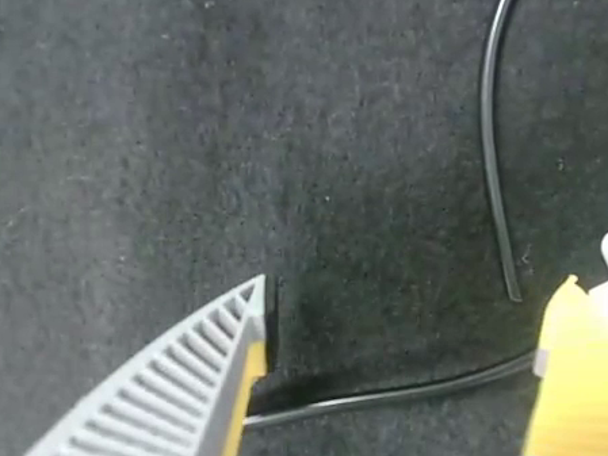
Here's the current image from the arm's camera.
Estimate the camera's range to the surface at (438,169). The surface at (438,169) sits about 136 mm away.
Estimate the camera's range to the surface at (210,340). The surface at (210,340) sits about 110 mm away.
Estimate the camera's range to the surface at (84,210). The surface at (84,210) sits about 142 mm away.
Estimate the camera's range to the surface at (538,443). The surface at (538,443) sits about 79 mm away.
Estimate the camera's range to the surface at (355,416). The surface at (355,416) sits about 147 mm away.
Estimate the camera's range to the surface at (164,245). The surface at (164,245) sits about 142 mm away.
